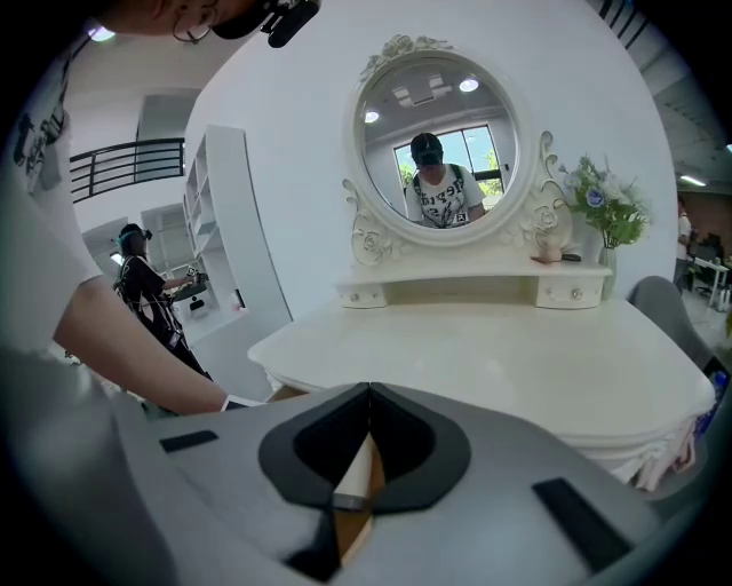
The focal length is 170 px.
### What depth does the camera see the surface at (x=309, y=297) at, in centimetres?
Maybe 88.0 cm.

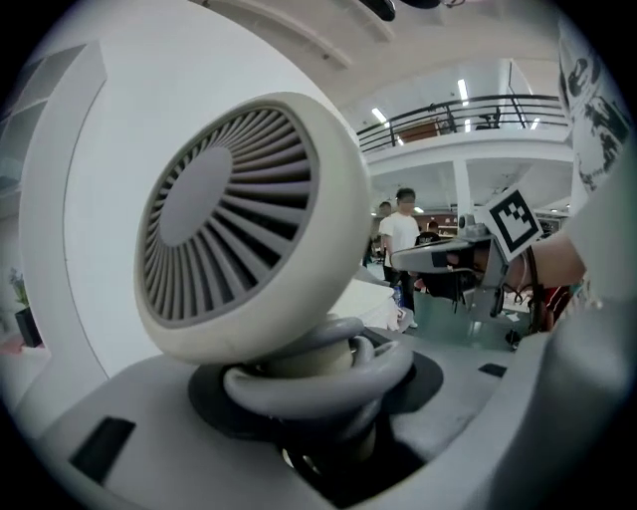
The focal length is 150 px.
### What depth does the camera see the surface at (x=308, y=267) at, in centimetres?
Maybe 6.1 cm.

